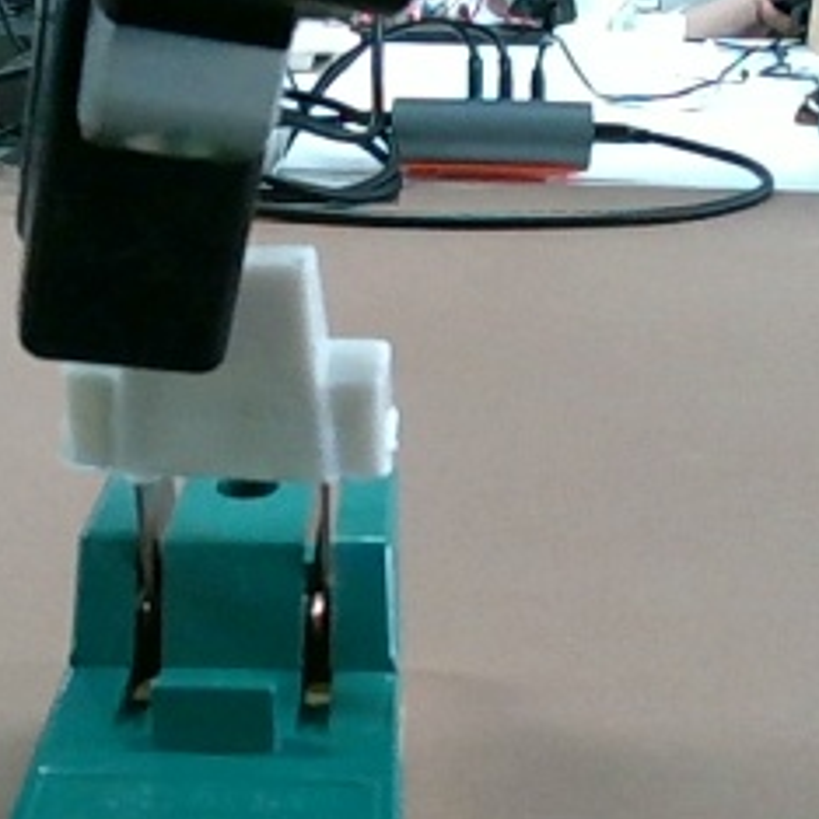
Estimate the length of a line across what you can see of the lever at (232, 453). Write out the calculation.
Physical span ≈ 3.9 cm
Edges: (146, 507), (389, 355)
Apparent span = √((389 - 146)² + (507 - 355)²) = 287 px
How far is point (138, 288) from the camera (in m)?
0.145
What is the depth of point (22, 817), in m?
0.149
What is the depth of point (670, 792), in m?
0.204
